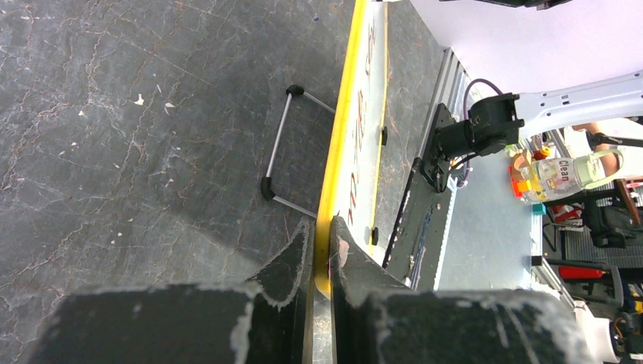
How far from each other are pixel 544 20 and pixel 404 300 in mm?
863

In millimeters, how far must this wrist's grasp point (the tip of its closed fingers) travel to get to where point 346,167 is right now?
35

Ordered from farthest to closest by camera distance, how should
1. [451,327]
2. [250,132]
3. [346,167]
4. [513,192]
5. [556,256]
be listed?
[556,256], [513,192], [250,132], [346,167], [451,327]

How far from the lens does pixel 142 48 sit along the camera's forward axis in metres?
0.30

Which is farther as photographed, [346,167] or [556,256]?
[556,256]

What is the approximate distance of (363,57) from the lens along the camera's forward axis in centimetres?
19.9

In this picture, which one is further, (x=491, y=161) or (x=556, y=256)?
(x=556, y=256)

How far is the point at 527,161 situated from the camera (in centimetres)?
86.4

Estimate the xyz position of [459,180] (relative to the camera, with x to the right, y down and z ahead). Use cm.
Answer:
(27.1, -0.5, 66.6)

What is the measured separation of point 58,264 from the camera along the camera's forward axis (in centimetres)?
22.9

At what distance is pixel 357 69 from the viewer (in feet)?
0.59

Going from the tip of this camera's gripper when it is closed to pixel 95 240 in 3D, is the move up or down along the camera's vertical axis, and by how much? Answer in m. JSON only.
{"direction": "down", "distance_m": 0.025}

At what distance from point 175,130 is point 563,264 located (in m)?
2.90

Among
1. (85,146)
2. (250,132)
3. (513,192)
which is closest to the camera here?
(85,146)

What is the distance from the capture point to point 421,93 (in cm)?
64.5

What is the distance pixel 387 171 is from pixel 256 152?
232 millimetres

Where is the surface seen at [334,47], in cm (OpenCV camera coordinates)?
(1.2, -20.3, 48.9)

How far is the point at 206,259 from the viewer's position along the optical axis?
0.978 ft

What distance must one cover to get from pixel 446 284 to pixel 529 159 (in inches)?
20.80

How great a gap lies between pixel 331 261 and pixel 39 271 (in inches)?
9.39

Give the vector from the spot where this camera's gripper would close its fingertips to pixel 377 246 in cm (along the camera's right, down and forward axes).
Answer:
(7.2, 6.9, 30.9)

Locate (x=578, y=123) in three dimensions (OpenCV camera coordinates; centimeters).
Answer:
(38.3, -9.1, 49.3)

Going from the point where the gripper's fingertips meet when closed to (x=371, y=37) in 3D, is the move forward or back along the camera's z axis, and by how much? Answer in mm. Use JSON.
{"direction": "forward", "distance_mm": 77}

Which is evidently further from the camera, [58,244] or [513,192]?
[513,192]

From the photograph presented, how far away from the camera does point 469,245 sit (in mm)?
641

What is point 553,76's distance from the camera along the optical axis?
773 millimetres

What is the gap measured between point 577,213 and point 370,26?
3174 millimetres
